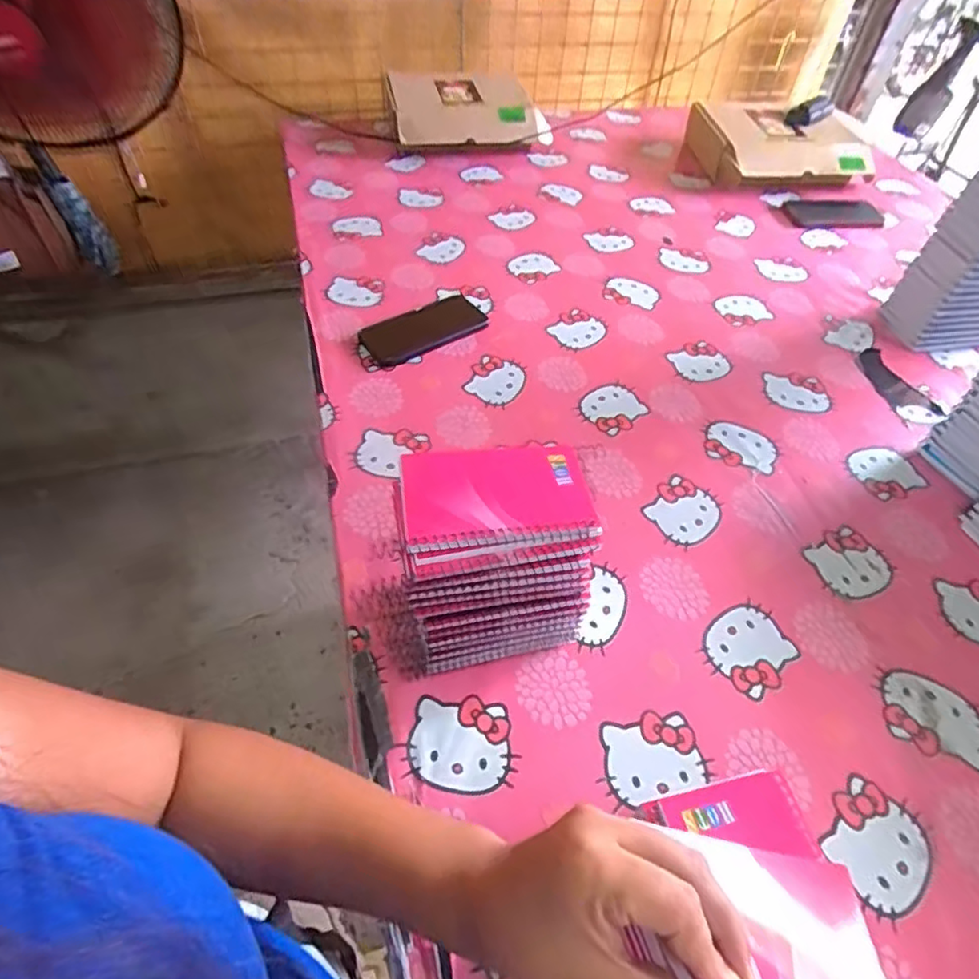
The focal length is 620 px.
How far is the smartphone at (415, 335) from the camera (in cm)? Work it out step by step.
Opposite edges: (365, 352), (479, 310)
Actual size across the line of sight ≈ 15.9 cm
Apparent size = √((479 - 365)² + (352 - 310)²) = 121 px
Depth = focal length × actual size / apparent size = 620 × 15.9 / 121 = 81.5 cm
